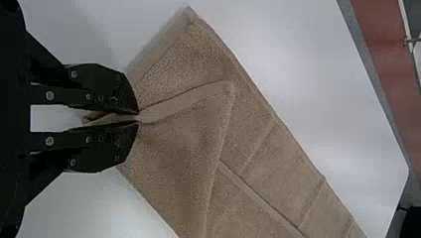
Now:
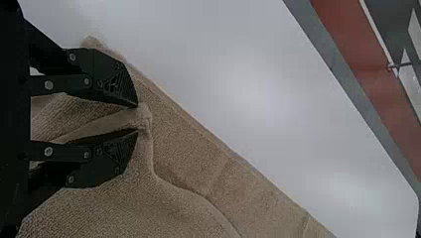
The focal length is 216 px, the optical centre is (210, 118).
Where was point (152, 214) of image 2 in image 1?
[184, 162]
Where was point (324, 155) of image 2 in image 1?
[334, 123]
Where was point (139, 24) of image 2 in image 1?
out of view
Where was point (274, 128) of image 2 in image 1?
[293, 94]
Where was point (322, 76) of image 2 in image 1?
[344, 46]
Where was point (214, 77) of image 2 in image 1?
[245, 39]
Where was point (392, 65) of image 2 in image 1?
[409, 40]
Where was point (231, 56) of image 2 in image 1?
[262, 18]
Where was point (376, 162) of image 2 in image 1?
[379, 134]
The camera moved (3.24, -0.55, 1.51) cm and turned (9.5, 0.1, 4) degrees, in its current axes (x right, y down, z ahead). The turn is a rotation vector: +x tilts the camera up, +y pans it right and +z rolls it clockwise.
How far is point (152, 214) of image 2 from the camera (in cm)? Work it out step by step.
Match in image 1: (184, 162)
Lens distortion: small
Corrected for the turn = (184, 162) rotated by (-9.5, -0.1, -4) degrees = (187, 203)
Parallax in x = 187 - 152 = 35 px
Pixels from centre = 187 - 210 = -23 px
Depth = (focal length * move right - pixels from centre * move ahead) / parallax = (216 * 3.24 - (-23) * 1.51) / 35 = (699.84 - (-34.73)) / 35 = 734.57 / 35 = 21.0 cm
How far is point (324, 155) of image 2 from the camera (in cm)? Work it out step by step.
Match in image 1: (334, 123)
Lens distortion: small
Corrected for the turn = (334, 123) rotated by (-9.5, -0.1, -4) degrees = (337, 150)
Parallax in x = 337 - 324 = 13 px
Pixels from centre = 337 - 210 = 127 px
Depth = (focal length * move right - pixels from centre * move ahead) / parallax = (216 * 3.24 - 127 * 1.51) / 13 = (699.84 - 191.77) / 13 = 508.07 / 13 = 39.1 cm
